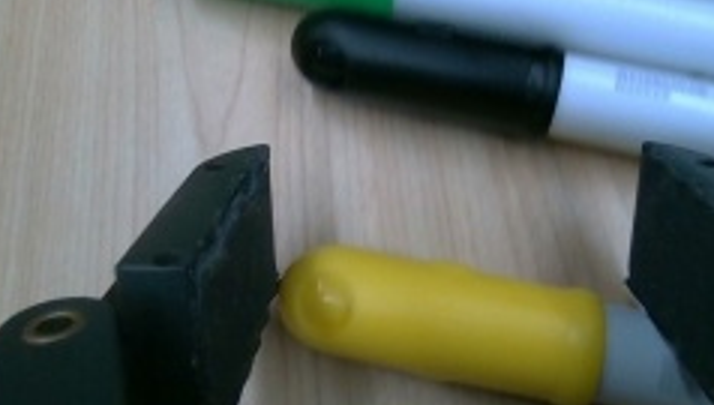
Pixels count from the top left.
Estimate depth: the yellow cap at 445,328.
approx. 9.6 centimeters
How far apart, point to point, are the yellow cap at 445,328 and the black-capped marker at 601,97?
approx. 4.5 centimeters
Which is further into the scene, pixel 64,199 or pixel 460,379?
pixel 64,199
